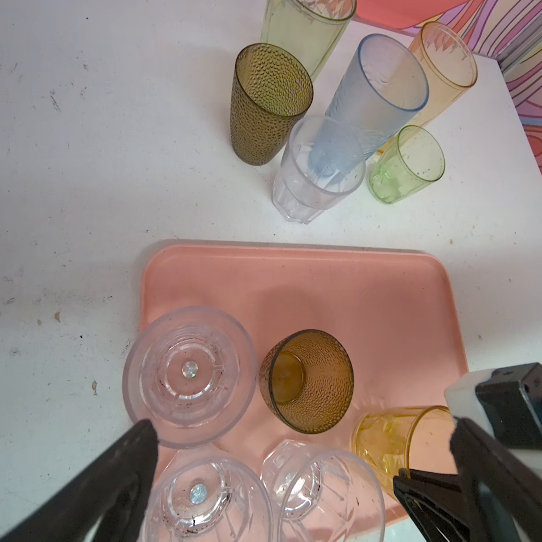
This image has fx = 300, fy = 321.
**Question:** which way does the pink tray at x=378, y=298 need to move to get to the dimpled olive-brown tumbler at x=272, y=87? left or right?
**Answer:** left

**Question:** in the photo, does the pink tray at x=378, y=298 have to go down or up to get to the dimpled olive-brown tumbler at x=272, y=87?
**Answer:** up

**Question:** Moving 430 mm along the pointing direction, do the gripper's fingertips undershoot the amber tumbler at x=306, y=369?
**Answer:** nope

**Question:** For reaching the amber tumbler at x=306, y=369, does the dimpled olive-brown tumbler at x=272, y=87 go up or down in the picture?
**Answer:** down

